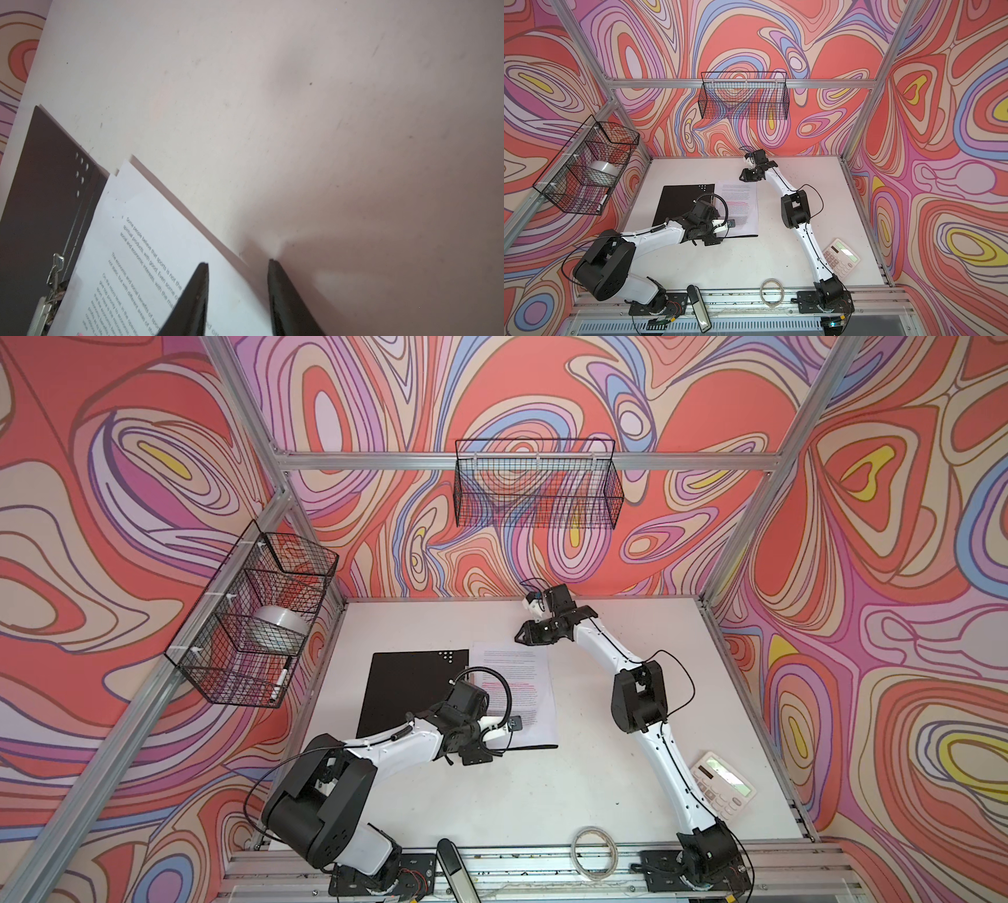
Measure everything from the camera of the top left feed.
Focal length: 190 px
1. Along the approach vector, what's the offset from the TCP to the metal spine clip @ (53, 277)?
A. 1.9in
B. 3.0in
B
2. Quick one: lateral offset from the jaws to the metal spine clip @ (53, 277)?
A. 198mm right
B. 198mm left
B
